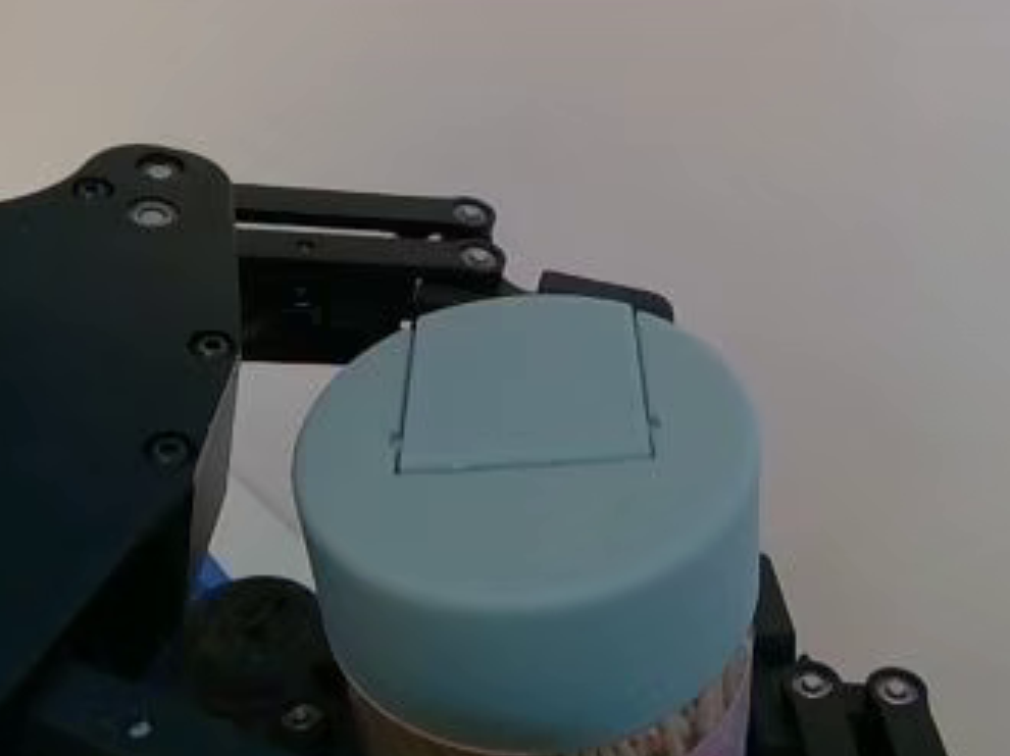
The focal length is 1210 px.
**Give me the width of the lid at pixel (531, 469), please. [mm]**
About 41 mm

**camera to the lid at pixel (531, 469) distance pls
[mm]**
About 112 mm

